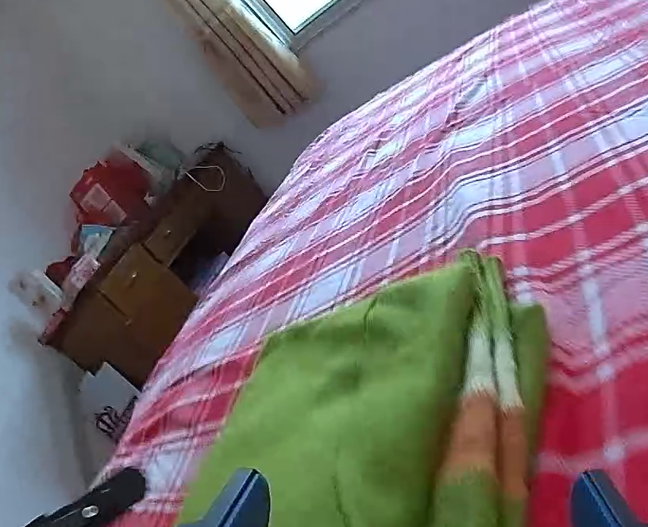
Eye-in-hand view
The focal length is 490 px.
Question: At which pixel can you see the wooden dresser, and how far away, in cm? It may not be in the frame, in which case answer "skip".
Answer: (150, 283), 179.0cm

